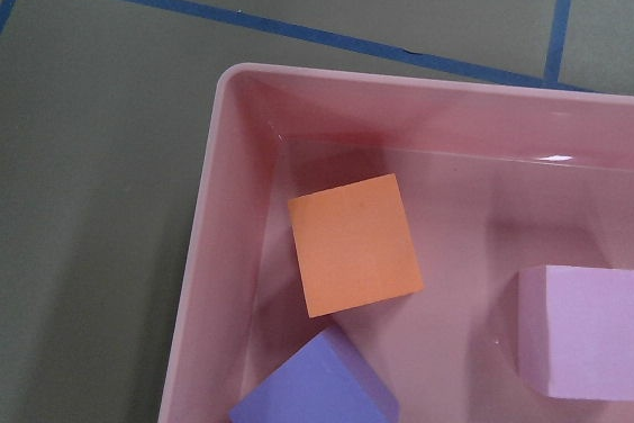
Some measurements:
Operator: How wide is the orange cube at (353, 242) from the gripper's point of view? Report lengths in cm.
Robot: I'd say 6.1 centimetres.
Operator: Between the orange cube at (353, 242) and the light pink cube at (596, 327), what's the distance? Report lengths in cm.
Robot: ~13.0 centimetres
